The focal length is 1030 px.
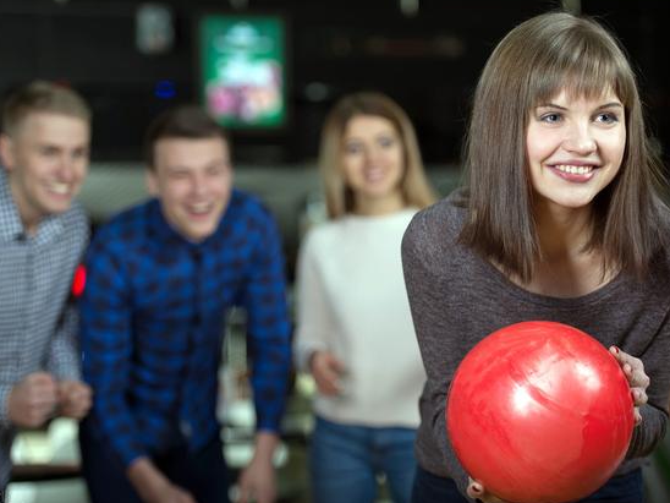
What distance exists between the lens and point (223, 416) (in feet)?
13.8

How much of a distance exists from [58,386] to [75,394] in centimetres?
4

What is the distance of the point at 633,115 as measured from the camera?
1497 mm

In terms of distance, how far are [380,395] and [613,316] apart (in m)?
0.95

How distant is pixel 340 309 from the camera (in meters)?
2.48

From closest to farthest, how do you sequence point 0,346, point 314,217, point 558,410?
point 558,410 < point 0,346 < point 314,217

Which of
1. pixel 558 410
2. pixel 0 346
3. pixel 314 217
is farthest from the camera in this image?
pixel 314 217

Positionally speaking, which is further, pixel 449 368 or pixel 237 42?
pixel 237 42

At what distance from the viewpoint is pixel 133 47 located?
5.73m

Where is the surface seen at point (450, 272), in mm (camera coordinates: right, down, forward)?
(174, 31, 1552)

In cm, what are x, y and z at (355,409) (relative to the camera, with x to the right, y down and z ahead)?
(5, 37, 243)

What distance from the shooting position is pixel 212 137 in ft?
8.03

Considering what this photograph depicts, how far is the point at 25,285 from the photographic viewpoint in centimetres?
236

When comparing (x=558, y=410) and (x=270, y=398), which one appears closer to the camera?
(x=558, y=410)

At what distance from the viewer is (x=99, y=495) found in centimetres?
245

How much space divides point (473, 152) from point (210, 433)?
1.30 metres

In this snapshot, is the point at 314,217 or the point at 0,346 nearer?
the point at 0,346

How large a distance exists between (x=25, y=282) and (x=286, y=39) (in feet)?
12.1

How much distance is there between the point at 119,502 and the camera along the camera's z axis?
7.97 ft

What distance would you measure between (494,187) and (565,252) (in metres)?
0.17

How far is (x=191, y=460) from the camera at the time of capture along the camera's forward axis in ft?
8.28

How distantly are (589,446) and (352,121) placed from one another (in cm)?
145

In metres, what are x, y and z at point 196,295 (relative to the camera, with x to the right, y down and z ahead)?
(-0.33, 0.11, 2.47)
